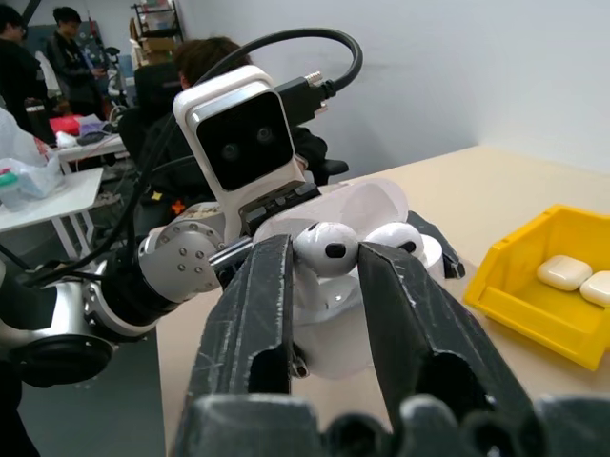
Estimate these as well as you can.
How far away from the viewer does the spot at (x=567, y=266) sit, in centimetres? 40cm
What's the distance to the spot at (x=525, y=341) from the camera position, in centimetres? 34cm
Which is at a greater distance from the camera, the spot at (x=88, y=342) or the spot at (x=170, y=391)? the spot at (x=170, y=391)
Tell me if the spot at (x=405, y=205) is nearer to the camera than 6cm. no
Quick one: depth of the spot at (x=159, y=256), in centimetres? 25cm
What's the z-distance of the spot at (x=272, y=248) from the camera, in centimetres? 9cm
